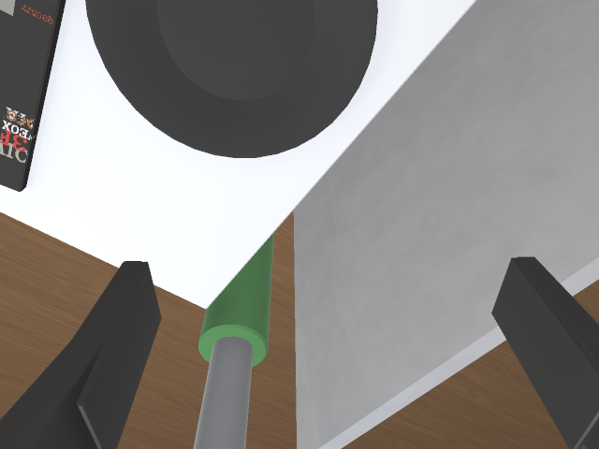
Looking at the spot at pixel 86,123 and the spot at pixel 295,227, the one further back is the spot at pixel 295,227.
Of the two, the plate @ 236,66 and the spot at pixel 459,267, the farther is the spot at pixel 459,267.
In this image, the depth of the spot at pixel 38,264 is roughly 60.3 inches.
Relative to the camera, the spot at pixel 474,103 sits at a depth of 20.9 inches.
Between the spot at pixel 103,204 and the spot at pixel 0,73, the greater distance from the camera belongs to the spot at pixel 103,204.
